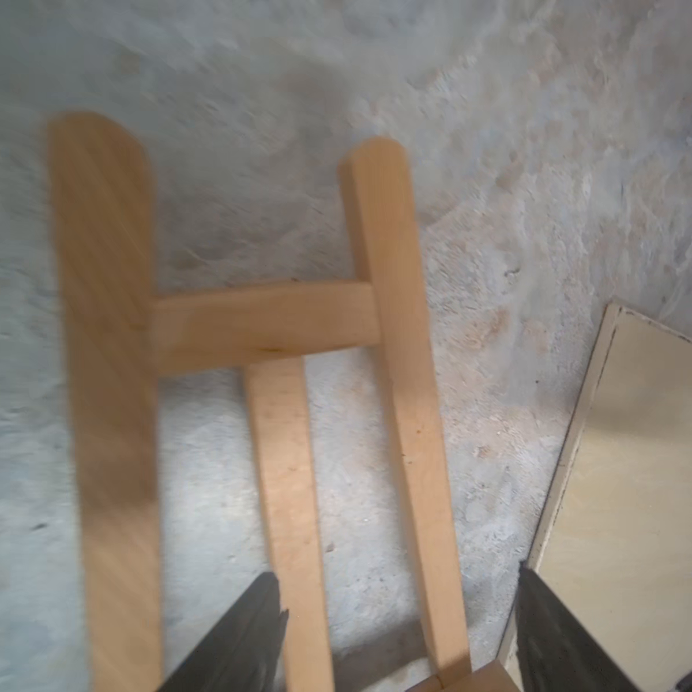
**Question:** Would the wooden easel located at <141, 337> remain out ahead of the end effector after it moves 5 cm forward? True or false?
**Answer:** False.

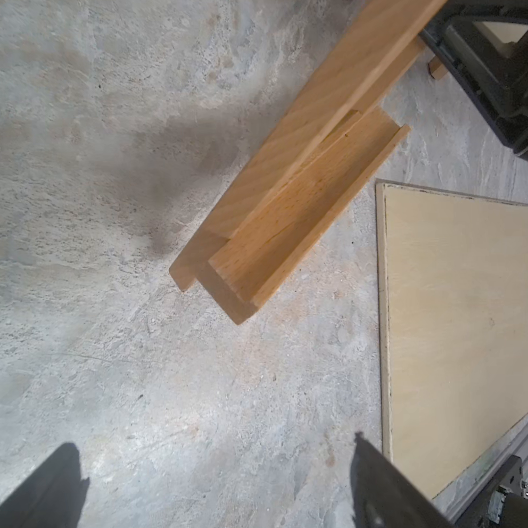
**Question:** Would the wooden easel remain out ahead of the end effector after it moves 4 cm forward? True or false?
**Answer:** True.

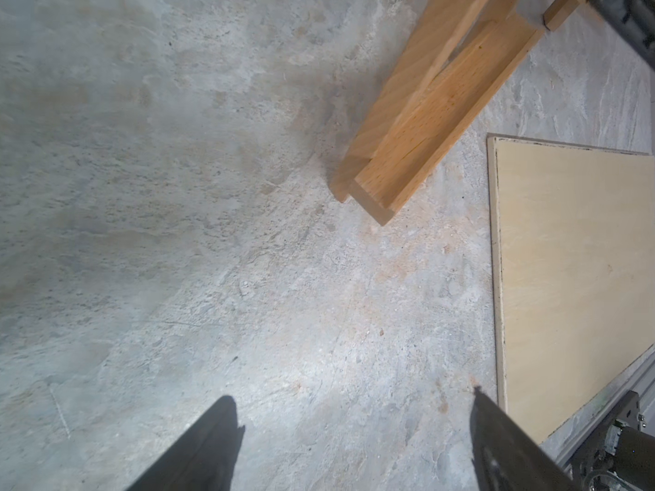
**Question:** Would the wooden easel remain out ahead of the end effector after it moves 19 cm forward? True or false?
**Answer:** False.

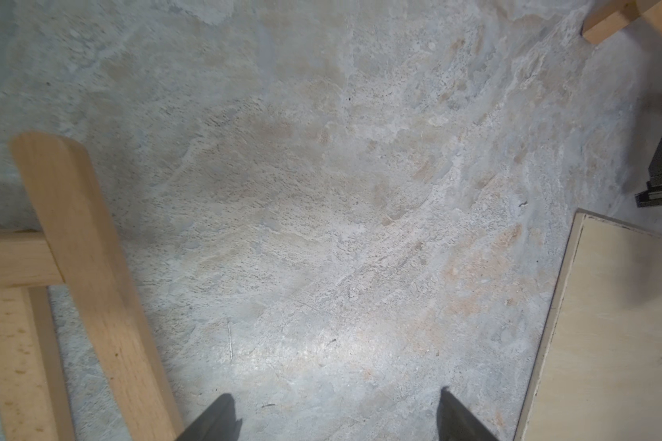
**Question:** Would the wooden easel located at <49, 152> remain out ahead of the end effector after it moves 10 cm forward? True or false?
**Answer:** False.

